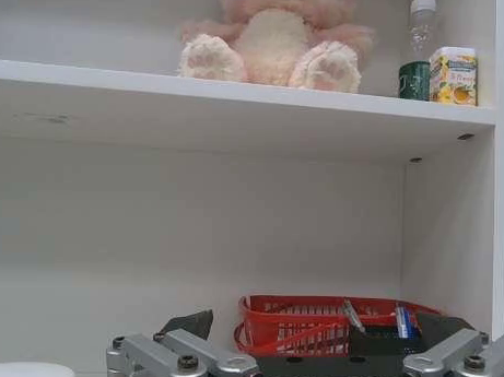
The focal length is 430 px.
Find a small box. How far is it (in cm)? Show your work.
Location: (454, 65)
Edges: (430, 75), (475, 76)
Size in the image = sqrt((475 - 430)^2 + (76 - 75)^2) = 45 px
Real size: about 4.9 cm
Depth = focal length * real size / size in the image = 430 * 4.9 / 45 = 46.8 cm
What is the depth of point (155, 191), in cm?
62.4
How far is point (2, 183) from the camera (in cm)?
59.4
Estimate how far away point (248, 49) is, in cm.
52.4
